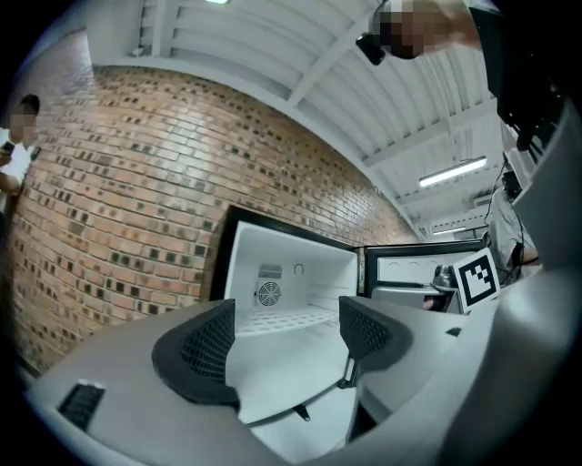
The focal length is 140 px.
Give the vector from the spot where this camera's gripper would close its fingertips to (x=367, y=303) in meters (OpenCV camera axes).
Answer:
(0.040, -0.009, -0.039)

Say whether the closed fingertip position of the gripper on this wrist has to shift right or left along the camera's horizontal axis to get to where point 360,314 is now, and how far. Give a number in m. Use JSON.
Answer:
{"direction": "right", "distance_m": 0.033}

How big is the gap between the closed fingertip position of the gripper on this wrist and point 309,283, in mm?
471

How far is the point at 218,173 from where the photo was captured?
690 millimetres

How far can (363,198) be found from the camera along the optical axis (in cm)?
162.9

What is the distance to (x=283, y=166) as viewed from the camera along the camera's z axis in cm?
96.2

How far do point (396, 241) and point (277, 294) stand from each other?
269.8 cm

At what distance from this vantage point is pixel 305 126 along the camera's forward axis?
1.25m

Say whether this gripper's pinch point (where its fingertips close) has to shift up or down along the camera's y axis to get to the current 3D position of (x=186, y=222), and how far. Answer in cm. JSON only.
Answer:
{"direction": "up", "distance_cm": 9.2}

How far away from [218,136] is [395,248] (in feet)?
3.49

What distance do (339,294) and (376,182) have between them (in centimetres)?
229.8

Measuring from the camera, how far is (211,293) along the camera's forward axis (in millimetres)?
175

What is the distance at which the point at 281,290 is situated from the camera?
0.47 m

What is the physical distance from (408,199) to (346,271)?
3.43 metres

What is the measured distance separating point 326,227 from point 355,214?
53.5 centimetres

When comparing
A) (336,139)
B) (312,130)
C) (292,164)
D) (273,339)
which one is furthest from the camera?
(336,139)

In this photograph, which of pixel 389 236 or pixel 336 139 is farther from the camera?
pixel 389 236

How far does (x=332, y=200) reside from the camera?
122.2 cm

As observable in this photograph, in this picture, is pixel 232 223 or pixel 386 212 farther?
pixel 386 212

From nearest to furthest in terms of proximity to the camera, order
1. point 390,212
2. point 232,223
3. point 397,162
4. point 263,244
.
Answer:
point 232,223
point 263,244
point 397,162
point 390,212

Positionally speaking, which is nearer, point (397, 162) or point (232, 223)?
point (232, 223)

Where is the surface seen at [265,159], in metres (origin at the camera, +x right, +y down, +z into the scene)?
(-0.159, -0.491, 0.885)

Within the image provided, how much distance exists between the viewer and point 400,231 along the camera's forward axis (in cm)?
248.1

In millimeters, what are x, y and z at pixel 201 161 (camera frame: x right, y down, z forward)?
(-485, -383, 642)

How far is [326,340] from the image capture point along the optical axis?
404 mm

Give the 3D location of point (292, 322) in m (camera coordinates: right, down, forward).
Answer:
(0.008, 0.234, 0.311)

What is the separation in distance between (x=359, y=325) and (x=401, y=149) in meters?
2.48
